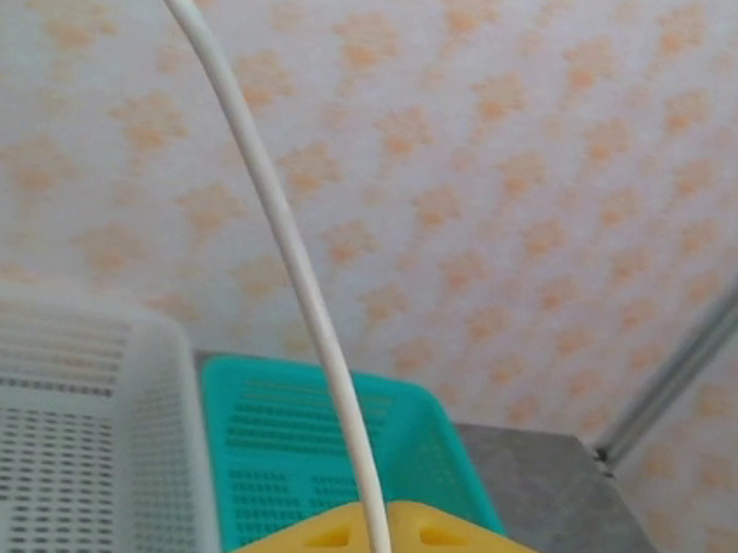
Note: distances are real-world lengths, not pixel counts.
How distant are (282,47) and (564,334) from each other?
51.8cm

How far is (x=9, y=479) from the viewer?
55.3 centimetres

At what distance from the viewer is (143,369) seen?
64.1cm

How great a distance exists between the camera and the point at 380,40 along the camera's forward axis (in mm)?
568

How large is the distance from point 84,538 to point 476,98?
50.0cm

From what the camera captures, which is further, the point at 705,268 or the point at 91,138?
the point at 705,268

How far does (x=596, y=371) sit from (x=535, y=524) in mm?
237

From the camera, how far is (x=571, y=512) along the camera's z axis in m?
0.855

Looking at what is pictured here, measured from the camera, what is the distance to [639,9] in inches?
24.43

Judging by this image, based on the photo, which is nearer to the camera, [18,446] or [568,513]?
[18,446]

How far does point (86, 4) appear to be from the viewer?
488 millimetres

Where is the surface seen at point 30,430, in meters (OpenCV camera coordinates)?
(-0.298, 0.136, 0.601)

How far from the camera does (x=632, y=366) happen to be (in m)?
0.951

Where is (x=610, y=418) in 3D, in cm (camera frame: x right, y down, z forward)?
(36.0, 21.2, 101.2)

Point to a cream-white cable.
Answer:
[275,214]

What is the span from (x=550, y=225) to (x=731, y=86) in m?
0.232

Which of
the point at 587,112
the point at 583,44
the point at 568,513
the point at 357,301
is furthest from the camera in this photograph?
the point at 568,513

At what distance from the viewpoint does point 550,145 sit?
683 millimetres
